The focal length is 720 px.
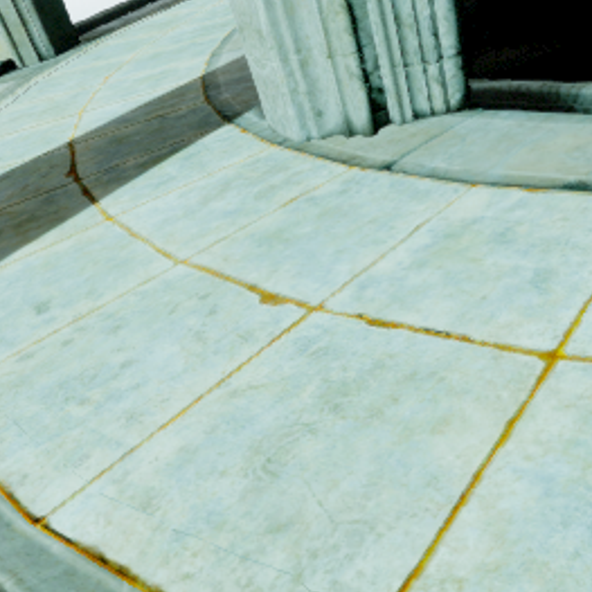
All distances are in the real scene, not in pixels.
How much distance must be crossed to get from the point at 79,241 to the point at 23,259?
267mm

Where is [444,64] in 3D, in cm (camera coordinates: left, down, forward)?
(-74, -107, 368)

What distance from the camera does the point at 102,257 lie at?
3369mm

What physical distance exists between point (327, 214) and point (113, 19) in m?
7.89

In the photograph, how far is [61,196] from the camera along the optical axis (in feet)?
14.1

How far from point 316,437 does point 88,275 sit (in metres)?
1.70

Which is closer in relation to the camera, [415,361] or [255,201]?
[415,361]

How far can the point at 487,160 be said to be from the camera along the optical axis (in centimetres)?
310

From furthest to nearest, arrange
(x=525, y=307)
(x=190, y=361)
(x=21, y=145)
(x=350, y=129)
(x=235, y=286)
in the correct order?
(x=21, y=145)
(x=350, y=129)
(x=235, y=286)
(x=190, y=361)
(x=525, y=307)

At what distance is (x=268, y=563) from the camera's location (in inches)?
59.9

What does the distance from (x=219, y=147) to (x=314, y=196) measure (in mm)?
1171

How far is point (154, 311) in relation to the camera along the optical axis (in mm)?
2768

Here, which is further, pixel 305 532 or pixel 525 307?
pixel 525 307

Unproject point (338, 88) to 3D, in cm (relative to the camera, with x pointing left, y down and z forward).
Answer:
(-24, -94, 372)

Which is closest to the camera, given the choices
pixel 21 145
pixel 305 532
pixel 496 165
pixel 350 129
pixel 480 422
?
pixel 305 532

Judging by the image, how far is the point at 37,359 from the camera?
2.71 metres

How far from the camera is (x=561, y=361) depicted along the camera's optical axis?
5.98 feet

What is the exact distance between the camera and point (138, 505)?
1834 mm

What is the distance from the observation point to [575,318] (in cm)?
197

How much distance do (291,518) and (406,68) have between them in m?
2.64

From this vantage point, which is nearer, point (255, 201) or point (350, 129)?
point (255, 201)

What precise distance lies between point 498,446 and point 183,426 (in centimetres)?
91

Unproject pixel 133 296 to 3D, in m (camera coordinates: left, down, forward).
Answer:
(0.60, 0.03, 2.94)
